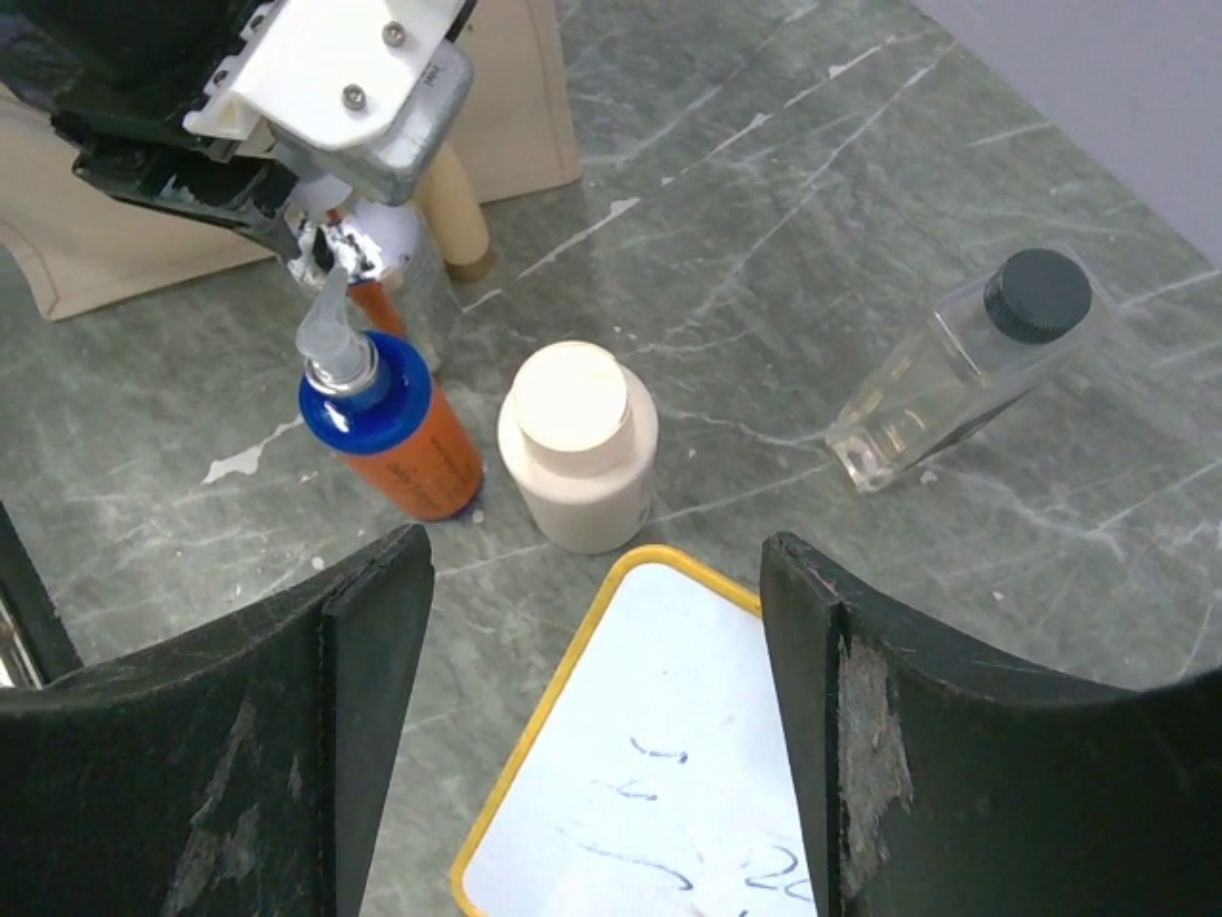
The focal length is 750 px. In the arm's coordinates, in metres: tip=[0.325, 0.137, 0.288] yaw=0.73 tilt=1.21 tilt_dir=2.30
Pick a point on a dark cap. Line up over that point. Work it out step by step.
Dark cap: at (1041, 295)
Where the gripper would land: (620, 620)
Error right in the image ≈ 0.159 m
Error up in the image ≈ 0.115 m
Image right, in the arm's axes = (cos(yaw), sin(yaw)) = (cos(0.73), sin(0.73)) = (0.745, 0.667)
Image up, in the arm's axes = (-sin(yaw), cos(yaw)) = (-0.667, 0.745)
Move = error right × image right + error up × image up = 0.159 × (0.745, 0.667) + 0.115 × (-0.667, 0.745) = (0.042, 0.192) m
New position = tip + move = (0.325, 0.137) + (0.042, 0.192) = (0.367, 0.329) m
Distance to move = √(0.042² + 0.192²) = 0.197 m
Lined up before the move (within 0.02 m)? 0.197 ≥ 0.02, so no
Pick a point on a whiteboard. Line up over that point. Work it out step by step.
Whiteboard: at (669, 765)
Where the gripper would land: (620, 620)
Error right in the image ≈ 0.019 m
Error up in the image ≈ -0.055 m
Image right, in the arm's axes = (cos(yaw), sin(yaw)) = (cos(0.73), sin(0.73)) = (0.745, 0.667)
Image up, in the arm's axes = (-sin(yaw), cos(yaw)) = (-0.667, 0.745)
Move = error right × image right + error up × image up = 0.019 × (0.745, 0.667) + (-0.055) × (-0.667, 0.745) = (0.051, -0.028) m
New position = tip + move = (0.325, 0.137) + (0.051, -0.028) = (0.376, 0.109) m
Distance to move = √(0.051² + (-0.028)²) = 0.058 m
Lined up before the move (within 0.02 m)? 0.058 ≥ 0.02, so no
